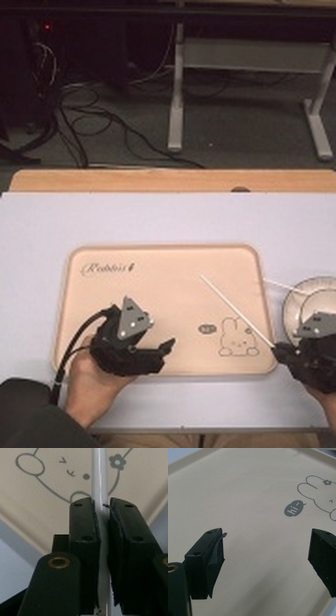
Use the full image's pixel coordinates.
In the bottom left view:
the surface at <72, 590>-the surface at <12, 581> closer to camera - The surface at <72, 590>
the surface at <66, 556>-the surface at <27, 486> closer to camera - The surface at <66, 556>
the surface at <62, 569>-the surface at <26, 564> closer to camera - The surface at <62, 569>
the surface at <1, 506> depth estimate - 170 millimetres
